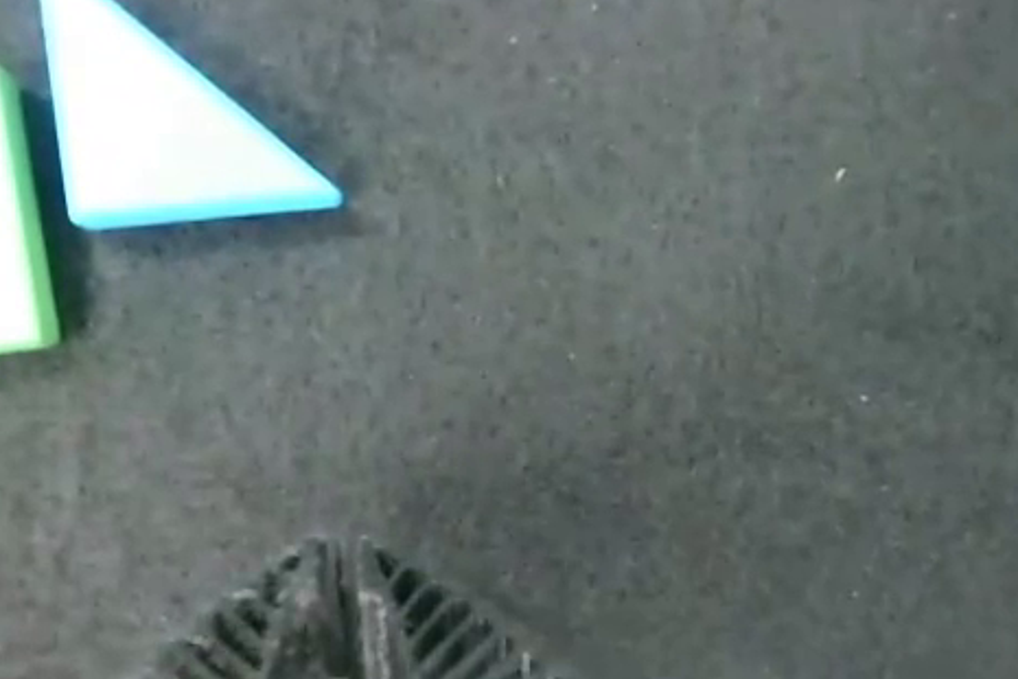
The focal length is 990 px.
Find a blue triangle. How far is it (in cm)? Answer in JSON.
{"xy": [156, 141], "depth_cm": 12.7}
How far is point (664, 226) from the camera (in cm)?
14.0
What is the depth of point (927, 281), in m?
0.142
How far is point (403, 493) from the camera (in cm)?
14.0
